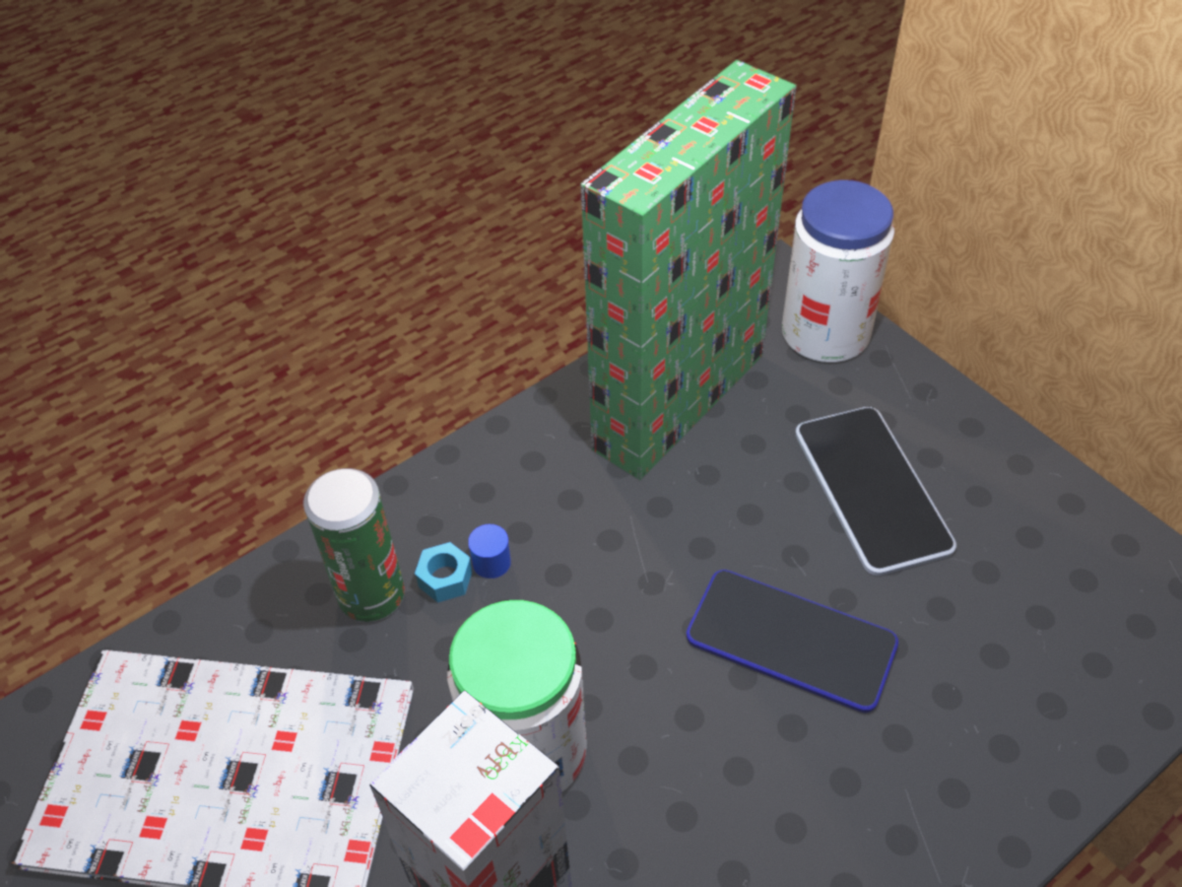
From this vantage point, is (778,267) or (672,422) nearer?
(672,422)

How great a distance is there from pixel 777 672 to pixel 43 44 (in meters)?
2.633

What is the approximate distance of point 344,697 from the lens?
2.910ft

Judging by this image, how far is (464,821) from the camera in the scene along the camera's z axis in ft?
2.060

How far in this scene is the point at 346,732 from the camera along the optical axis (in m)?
0.869

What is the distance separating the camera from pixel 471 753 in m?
0.652

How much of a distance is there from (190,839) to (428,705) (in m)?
0.185

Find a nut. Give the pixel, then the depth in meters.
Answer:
[438, 561], 0.962 meters

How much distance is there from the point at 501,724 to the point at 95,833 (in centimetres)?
35.4

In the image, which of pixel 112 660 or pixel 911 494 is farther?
pixel 911 494

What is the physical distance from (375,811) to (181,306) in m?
1.633

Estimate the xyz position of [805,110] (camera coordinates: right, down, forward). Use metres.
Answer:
(0.460, -0.713, 2.582)

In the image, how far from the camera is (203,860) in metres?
0.813

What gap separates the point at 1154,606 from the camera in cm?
93.1

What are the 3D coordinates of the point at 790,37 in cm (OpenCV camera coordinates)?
(45.7, -92.8, 275.7)

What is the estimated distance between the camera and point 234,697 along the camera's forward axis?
889 millimetres

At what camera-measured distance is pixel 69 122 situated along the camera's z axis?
2.624 metres

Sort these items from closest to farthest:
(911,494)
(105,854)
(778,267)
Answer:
1. (105,854)
2. (911,494)
3. (778,267)

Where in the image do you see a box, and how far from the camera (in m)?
(683,262), 0.878 m
